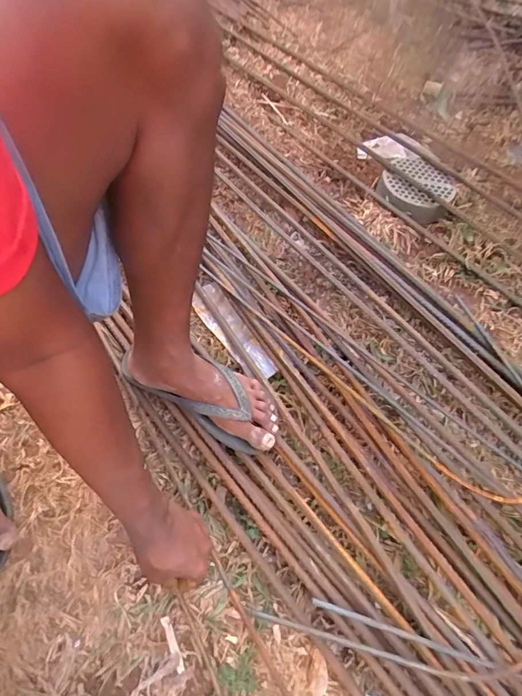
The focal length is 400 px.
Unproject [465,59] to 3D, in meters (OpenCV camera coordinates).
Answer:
(0.708, -0.998, 1.401)

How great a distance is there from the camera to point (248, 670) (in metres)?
0.546

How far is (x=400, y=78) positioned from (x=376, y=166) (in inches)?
17.29

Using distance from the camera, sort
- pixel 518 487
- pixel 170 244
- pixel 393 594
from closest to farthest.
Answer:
1. pixel 170 244
2. pixel 393 594
3. pixel 518 487

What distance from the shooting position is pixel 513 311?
80.8 cm

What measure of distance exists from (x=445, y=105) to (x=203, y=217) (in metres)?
1.117

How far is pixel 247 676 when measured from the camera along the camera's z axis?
54.3cm

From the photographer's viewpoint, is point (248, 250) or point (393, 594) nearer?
point (393, 594)

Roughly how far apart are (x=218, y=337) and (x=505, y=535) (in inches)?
22.04

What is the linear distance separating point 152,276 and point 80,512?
15.22 inches

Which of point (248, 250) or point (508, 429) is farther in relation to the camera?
point (248, 250)

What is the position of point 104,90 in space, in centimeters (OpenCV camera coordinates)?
(-11.1, -18.3, 28.8)

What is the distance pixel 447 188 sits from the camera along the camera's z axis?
3.149 feet

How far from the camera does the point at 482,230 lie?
91.9cm

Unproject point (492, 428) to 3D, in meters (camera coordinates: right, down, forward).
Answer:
(0.394, 0.137, 0.689)

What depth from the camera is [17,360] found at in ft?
1.002

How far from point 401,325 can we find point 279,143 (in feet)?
2.046

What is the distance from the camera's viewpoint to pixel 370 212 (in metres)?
0.952

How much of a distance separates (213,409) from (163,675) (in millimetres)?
353

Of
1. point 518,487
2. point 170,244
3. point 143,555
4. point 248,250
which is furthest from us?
point 248,250

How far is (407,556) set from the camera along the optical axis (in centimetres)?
61.5

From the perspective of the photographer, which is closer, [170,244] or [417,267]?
[170,244]

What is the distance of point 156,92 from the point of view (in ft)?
0.981
